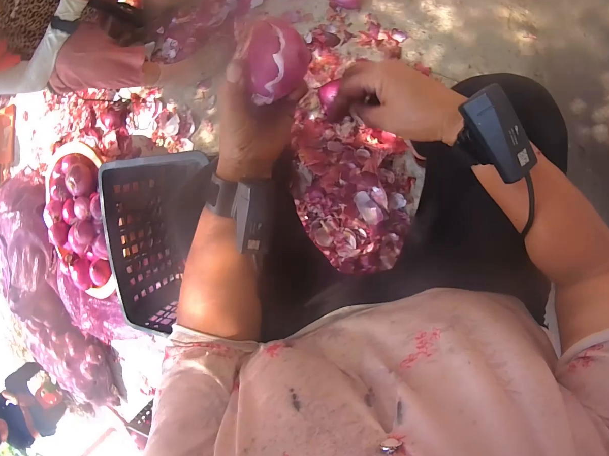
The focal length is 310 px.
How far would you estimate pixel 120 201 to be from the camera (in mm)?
750

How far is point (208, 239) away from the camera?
0.30 meters

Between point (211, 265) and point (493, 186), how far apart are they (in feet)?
0.91

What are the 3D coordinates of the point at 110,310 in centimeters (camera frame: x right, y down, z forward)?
(-72.8, 31.0, 96.7)

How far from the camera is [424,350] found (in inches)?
8.40

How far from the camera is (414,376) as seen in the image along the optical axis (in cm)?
20.2

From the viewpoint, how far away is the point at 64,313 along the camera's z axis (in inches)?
51.19

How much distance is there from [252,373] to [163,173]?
0.83 metres

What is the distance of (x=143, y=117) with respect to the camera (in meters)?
0.88

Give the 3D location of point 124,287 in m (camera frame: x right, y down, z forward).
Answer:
(-0.507, 0.169, 0.757)

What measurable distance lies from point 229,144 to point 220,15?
727mm

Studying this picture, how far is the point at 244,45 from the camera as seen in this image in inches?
8.57

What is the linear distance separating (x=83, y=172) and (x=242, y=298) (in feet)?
2.63

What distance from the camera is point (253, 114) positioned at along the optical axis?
0.26 m

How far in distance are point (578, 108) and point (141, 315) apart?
1.21 metres

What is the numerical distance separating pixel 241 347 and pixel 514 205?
306 millimetres

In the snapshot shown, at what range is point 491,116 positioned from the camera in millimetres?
172

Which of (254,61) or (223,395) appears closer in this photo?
(254,61)

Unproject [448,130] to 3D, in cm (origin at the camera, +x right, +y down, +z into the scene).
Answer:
(11.7, -8.0, 22.8)
